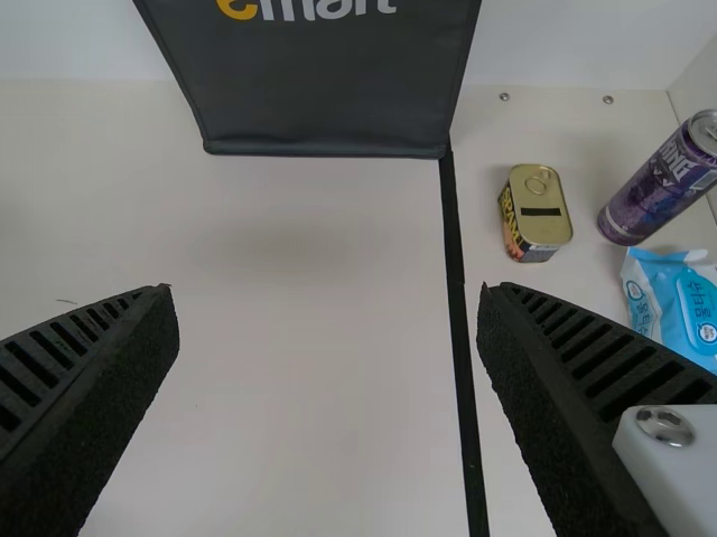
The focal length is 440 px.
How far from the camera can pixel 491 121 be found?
1.862 feet

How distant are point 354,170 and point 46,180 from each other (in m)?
0.369

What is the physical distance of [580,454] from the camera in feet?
0.213

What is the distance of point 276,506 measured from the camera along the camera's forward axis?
0.381 m

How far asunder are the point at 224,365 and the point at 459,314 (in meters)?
0.242

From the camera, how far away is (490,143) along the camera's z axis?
0.552 metres

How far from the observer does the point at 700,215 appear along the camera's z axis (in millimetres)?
515

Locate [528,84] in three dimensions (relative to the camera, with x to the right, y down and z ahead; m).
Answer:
(0.230, -0.250, 0.594)

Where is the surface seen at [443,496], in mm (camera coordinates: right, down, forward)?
(74, 202, 386)

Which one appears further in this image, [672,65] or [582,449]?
[672,65]

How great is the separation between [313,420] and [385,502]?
0.316 feet

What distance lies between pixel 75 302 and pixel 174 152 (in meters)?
0.208

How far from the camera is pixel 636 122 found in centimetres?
57.2

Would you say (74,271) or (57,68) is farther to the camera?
(57,68)

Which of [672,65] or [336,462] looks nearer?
[336,462]

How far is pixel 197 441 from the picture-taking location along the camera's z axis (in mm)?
402

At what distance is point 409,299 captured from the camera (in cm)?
46.3

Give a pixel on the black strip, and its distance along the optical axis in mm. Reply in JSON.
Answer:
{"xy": [459, 314], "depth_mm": 457}
